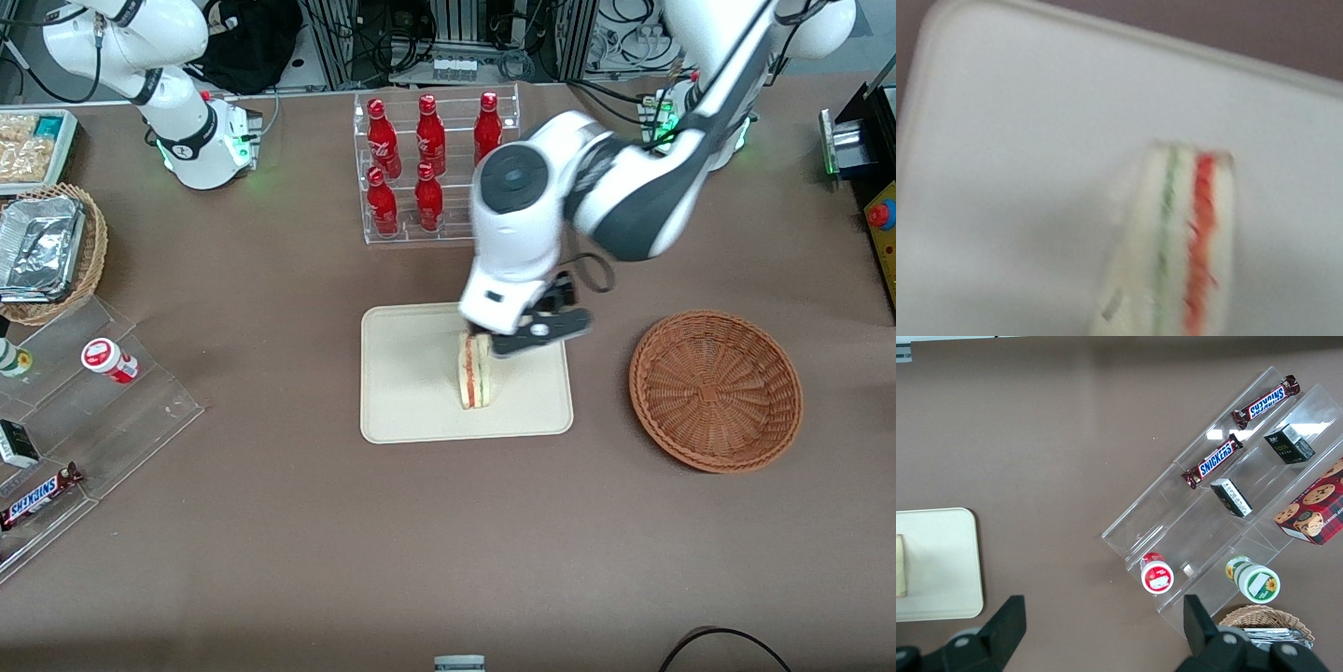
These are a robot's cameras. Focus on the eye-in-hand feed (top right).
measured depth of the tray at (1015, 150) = 40.3 cm
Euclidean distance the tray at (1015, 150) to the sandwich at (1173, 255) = 11.4 cm
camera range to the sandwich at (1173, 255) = 41.8 cm
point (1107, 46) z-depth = 39.6 cm
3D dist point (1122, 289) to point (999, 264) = 7.7 cm
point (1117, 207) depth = 41.3 cm
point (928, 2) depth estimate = 38.7 cm
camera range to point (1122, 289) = 42.0 cm
